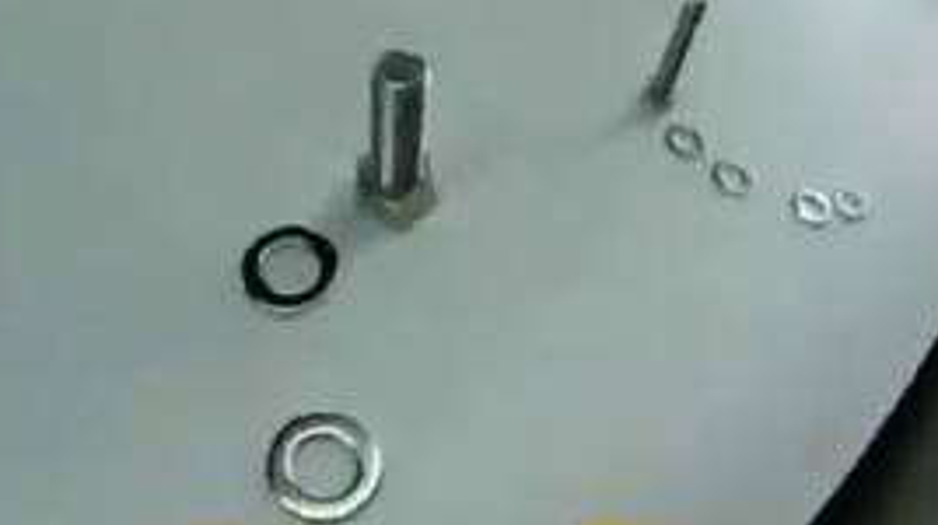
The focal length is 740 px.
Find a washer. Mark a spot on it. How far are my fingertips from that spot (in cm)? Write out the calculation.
Where the fingertips would meet: at (393, 491), depth ≈ 12.4 cm
Washer: at (313, 428), depth ≈ 23.3 cm
Forward = object depth - fingertip depth = 23.3 - 12.4 = 10.9 cm
Right of the fingertips ≈ -2.8 cm
Down from the fingertips ≈ 2.2 cm
Straight-line distance = √(forward² + right² + down²) = √(10.9² + (-2.8)² + 2.2²) = 11.5 cm
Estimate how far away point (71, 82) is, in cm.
32.0
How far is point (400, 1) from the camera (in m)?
0.359
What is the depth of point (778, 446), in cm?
23.2
